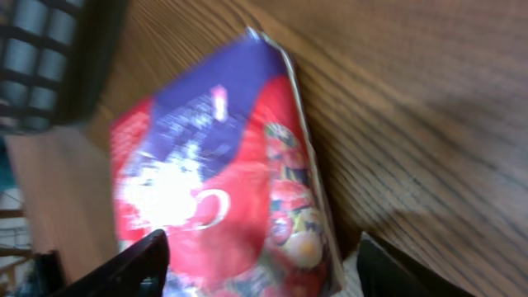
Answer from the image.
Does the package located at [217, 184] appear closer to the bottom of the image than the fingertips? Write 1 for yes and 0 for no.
0
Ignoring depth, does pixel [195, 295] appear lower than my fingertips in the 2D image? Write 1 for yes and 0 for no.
1
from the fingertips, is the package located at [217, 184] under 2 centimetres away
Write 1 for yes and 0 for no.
0
